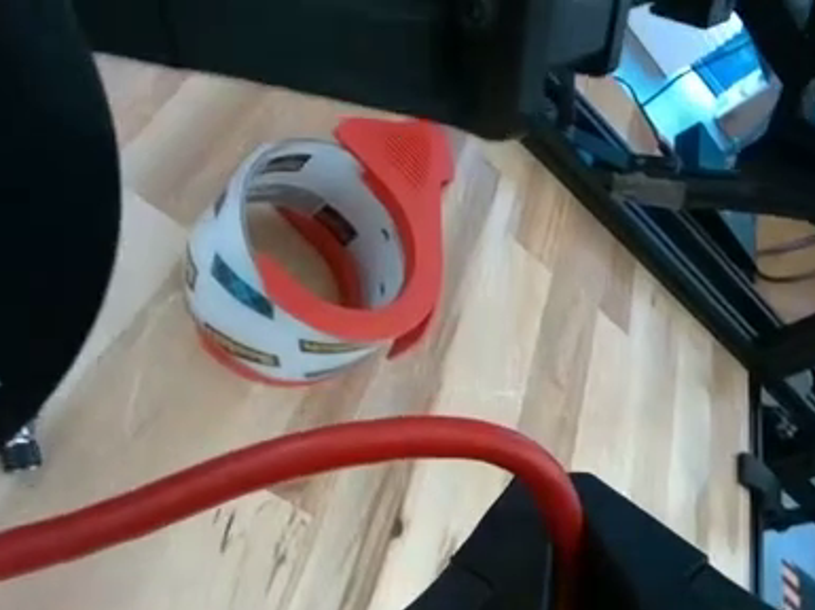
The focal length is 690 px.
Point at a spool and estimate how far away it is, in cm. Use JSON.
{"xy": [354, 189], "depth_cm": 28.2}
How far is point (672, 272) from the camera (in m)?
0.517
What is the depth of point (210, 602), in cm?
23.1
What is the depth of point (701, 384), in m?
0.518
